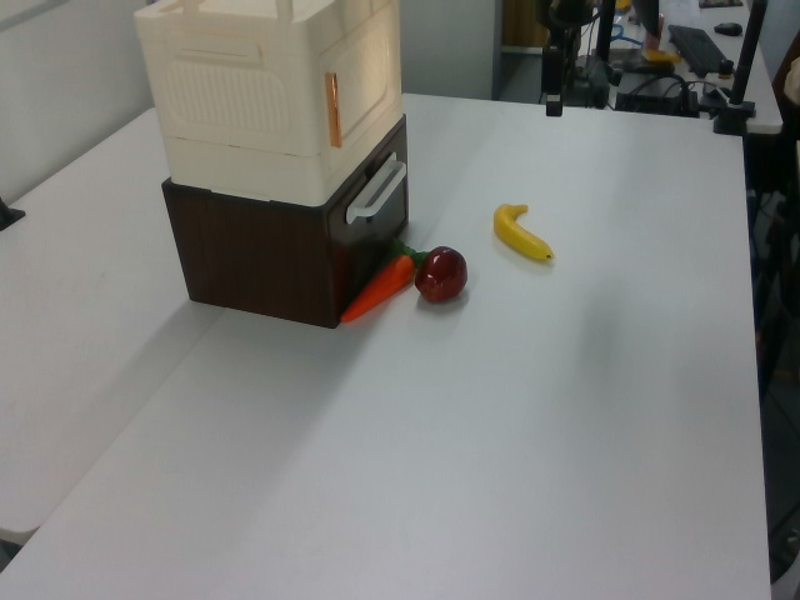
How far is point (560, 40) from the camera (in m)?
0.985
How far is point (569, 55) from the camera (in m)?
1.002
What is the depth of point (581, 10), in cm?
96.0
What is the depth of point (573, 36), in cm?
102.1
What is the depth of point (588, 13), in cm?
96.9
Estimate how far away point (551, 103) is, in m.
1.026
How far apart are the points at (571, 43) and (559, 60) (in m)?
0.051
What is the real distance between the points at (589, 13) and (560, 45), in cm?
5.2
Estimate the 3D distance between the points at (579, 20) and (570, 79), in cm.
13.5
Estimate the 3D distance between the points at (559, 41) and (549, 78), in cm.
4.8
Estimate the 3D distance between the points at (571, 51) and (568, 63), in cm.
1.5
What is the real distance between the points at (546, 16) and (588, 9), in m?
0.052
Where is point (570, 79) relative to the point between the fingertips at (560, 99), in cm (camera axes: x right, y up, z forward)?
1.9, 3.4, 2.0
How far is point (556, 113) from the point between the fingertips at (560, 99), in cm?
5.4
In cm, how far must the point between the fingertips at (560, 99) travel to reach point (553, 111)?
5.5
